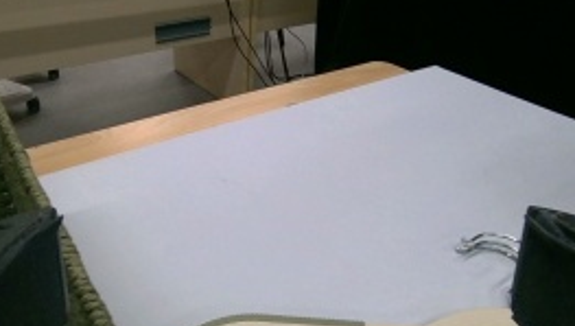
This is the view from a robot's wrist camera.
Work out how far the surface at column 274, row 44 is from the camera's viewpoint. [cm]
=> 209.5 centimetres
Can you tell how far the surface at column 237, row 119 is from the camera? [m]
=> 0.594 metres
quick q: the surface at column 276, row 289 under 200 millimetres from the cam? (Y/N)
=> N
